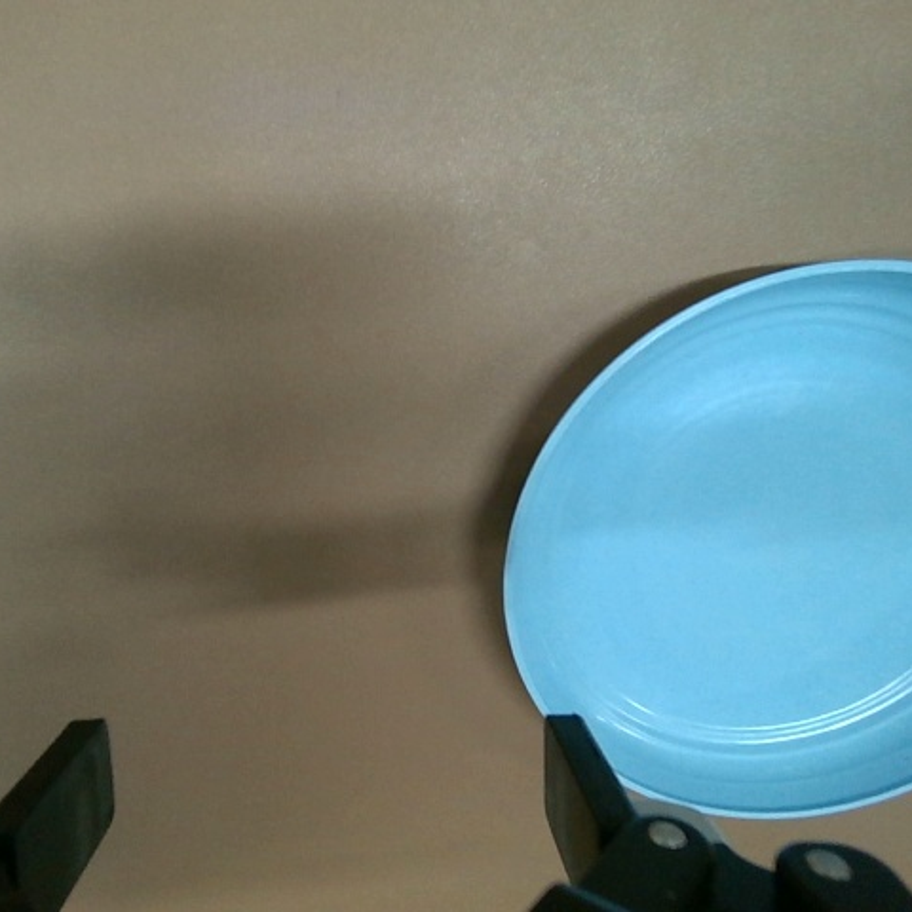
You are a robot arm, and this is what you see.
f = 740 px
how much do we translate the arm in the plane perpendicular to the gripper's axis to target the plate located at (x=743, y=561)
0.14 meters right, then 0.01 meters up

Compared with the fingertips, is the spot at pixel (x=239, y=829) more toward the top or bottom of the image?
bottom

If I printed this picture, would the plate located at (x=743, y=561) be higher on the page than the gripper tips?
yes

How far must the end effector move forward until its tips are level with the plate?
0.09 meters

